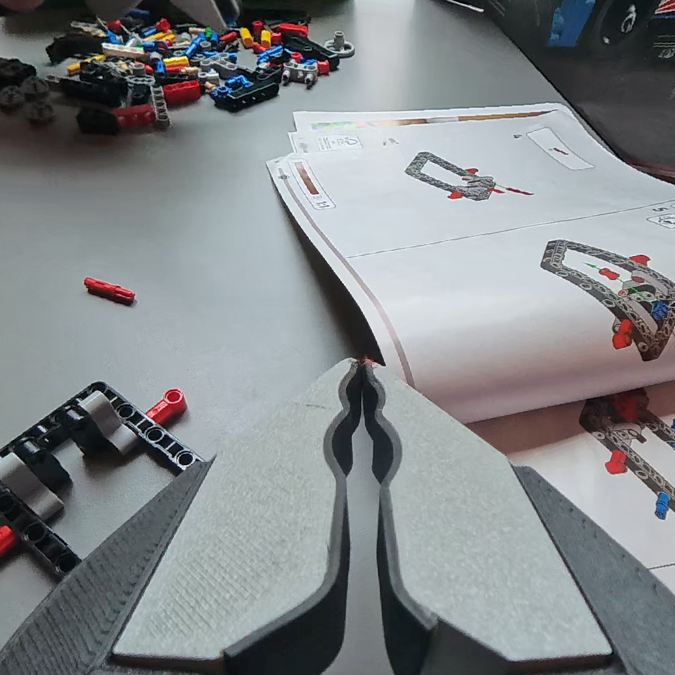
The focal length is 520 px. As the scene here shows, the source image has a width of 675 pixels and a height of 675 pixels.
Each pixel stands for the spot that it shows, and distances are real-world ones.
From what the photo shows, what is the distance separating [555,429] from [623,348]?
3.9cm

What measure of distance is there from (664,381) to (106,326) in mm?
233

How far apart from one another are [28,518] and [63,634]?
5.01 inches

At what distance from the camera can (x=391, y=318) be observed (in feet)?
0.607

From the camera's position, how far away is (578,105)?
1.262 feet

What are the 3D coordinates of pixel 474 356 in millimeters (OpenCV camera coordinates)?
(47, 8, 179)

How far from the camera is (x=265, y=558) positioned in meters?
0.074

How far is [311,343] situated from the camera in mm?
232

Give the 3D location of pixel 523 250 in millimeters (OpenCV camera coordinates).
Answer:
(78, -34, 222)

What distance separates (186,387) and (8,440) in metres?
0.066

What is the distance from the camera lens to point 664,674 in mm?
55

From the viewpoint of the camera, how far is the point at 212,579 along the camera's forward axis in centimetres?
7.0

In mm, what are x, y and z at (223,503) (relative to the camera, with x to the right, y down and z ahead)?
(-19, 28, 85)

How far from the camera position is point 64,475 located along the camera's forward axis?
181 mm

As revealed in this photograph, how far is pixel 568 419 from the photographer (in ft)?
0.657

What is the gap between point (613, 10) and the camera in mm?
348
